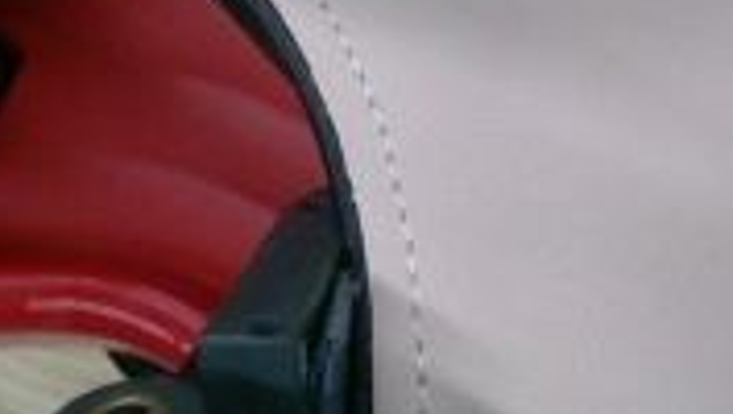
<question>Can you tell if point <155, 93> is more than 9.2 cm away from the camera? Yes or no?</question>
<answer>Yes</answer>
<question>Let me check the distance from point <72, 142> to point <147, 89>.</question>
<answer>1.9 cm</answer>
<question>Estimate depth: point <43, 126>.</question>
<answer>18.9 cm</answer>
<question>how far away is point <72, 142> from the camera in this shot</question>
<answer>18.7 cm</answer>
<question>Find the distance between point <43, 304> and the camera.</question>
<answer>17.8 cm</answer>
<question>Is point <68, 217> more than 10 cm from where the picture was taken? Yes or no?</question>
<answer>Yes</answer>
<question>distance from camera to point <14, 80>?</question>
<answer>18.9 cm</answer>
